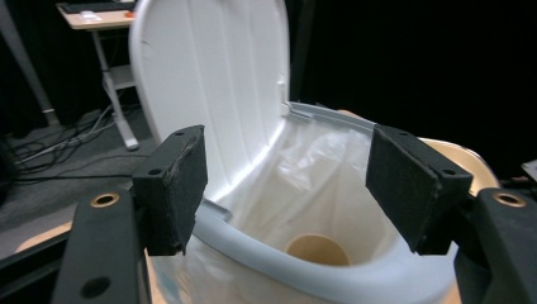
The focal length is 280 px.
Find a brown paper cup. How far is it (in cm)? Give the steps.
Pixel: (315, 250)
Edge pixels: (290, 243), (346, 254)
Size in pixels = √((346 − 290)² + (254 − 243)²) = 57 px
Real size ≈ 6.4 cm
Depth = focal length × real size / size in pixels = 280 × 6.4 / 57 = 31.4 cm
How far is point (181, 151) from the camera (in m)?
0.084
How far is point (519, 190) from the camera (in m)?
0.473
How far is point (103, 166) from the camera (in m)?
1.602
